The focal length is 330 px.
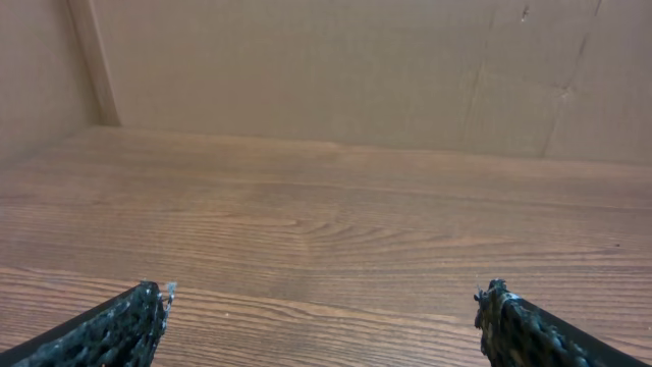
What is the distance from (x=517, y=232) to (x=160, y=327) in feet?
1.35

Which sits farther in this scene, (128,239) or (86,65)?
(86,65)

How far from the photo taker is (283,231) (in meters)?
0.39

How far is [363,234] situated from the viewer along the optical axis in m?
0.39

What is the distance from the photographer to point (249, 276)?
32.7 centimetres

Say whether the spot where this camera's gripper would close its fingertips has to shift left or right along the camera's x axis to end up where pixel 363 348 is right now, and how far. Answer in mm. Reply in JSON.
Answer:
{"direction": "right", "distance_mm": 30}

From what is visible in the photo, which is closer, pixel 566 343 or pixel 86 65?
pixel 566 343

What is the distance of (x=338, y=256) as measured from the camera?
357mm

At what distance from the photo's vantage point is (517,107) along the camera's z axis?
0.56 metres

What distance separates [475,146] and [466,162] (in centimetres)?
5.6

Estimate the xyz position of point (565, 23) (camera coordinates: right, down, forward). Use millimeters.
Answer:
(360, -242, 494)

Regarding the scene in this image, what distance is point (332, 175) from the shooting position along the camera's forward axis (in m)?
0.51

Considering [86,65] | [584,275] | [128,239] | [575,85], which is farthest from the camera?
[86,65]

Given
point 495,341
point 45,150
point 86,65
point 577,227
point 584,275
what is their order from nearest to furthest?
1. point 495,341
2. point 584,275
3. point 577,227
4. point 45,150
5. point 86,65

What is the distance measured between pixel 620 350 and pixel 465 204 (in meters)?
0.22

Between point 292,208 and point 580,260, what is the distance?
333 millimetres

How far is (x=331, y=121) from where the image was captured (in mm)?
611

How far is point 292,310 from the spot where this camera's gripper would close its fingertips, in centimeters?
21.6

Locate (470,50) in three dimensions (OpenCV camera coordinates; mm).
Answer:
(229, -214, 527)

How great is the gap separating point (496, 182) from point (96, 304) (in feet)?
1.71

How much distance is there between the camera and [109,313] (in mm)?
74

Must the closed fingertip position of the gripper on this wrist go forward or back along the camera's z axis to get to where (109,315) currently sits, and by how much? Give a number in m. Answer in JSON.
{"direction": "back", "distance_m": 0.022}

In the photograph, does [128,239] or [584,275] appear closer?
[584,275]

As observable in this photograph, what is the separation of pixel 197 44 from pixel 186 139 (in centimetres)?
17.1

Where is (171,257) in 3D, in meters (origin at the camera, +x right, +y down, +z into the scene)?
(-0.164, 0.077, 0.348)

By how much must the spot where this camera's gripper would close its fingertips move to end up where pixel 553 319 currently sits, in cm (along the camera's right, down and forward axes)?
(5.1, -0.4, -2.2)

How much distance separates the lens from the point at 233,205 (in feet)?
1.43
